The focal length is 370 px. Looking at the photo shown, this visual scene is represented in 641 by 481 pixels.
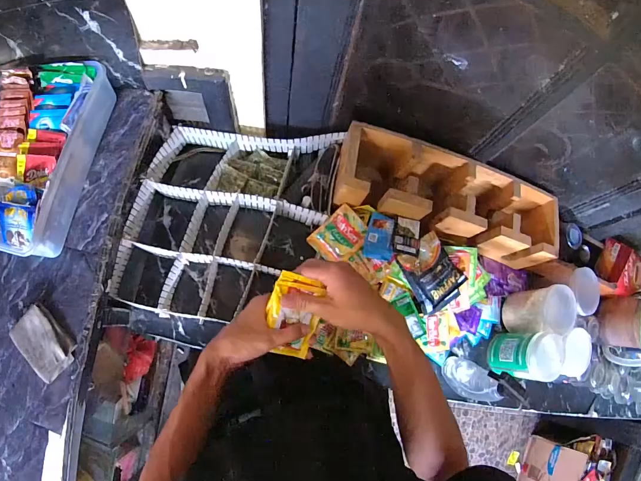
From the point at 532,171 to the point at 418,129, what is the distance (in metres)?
0.26

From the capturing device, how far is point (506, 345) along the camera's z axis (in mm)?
654

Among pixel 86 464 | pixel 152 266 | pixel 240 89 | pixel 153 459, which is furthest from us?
pixel 86 464

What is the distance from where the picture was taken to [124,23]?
40.3 centimetres

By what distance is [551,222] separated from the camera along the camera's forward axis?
649 millimetres

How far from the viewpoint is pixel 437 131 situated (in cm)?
69.8

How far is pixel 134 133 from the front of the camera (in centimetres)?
52.4

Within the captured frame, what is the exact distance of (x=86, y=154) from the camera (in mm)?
471

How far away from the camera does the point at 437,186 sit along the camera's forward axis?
0.76m

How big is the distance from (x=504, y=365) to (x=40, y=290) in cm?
85.9

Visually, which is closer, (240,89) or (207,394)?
(207,394)

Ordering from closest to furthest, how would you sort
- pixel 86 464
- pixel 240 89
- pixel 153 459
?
pixel 153 459 → pixel 240 89 → pixel 86 464

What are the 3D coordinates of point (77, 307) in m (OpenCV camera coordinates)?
(-0.360, 0.093, 0.448)

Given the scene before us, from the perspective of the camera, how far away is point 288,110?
0.63m

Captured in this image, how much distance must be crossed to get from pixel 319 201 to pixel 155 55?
15.12 inches

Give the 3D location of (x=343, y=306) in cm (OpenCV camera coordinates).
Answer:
(2.8, 7.9, 43.8)

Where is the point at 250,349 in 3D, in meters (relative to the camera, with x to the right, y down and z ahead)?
(-0.085, 0.134, 0.429)

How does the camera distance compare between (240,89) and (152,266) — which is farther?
(152,266)

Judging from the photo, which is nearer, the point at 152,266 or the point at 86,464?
the point at 152,266

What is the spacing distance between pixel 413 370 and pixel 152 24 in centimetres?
59.4

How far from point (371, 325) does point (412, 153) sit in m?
0.34

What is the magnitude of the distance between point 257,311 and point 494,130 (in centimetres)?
47.8

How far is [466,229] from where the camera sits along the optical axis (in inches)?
24.83
